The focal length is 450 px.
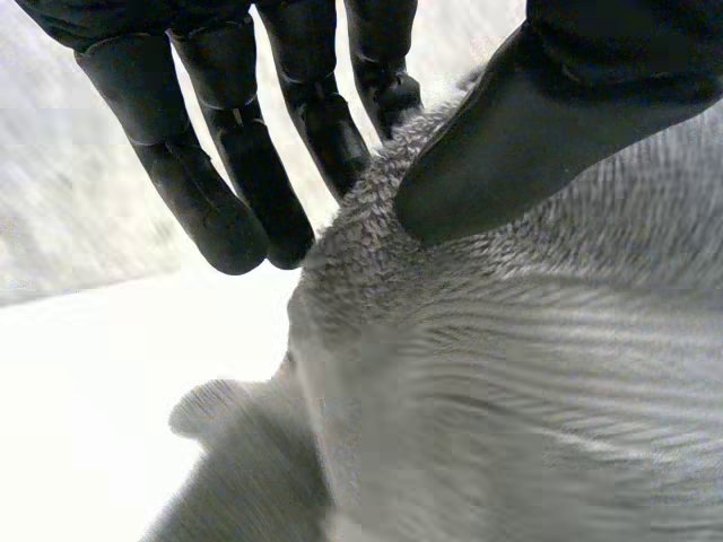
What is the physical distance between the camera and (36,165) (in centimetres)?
53.2

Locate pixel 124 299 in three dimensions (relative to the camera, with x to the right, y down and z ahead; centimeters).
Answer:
(-30.3, 3.2, 56.2)

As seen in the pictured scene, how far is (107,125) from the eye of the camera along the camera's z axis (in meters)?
0.577

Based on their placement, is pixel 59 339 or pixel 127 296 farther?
pixel 127 296

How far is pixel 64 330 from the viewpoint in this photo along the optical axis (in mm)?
462

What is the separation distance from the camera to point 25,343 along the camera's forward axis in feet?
1.421

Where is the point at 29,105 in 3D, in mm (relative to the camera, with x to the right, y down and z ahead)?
(-392, -199, 517)

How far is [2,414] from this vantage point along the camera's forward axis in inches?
12.48

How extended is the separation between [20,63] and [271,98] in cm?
33.6

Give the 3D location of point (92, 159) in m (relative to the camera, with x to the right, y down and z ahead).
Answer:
(-0.351, -0.150, 0.571)

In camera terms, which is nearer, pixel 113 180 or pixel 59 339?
pixel 59 339

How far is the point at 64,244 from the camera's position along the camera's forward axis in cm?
56.7

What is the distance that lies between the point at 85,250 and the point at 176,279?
0.125m

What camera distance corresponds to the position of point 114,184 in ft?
1.952

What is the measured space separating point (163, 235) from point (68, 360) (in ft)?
0.967

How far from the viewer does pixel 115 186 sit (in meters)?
0.597

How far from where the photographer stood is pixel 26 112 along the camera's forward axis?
20.35 inches

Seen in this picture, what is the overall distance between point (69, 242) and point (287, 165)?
35.7 centimetres

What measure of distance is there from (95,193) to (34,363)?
0.895 feet

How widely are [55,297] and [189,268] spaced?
178 mm
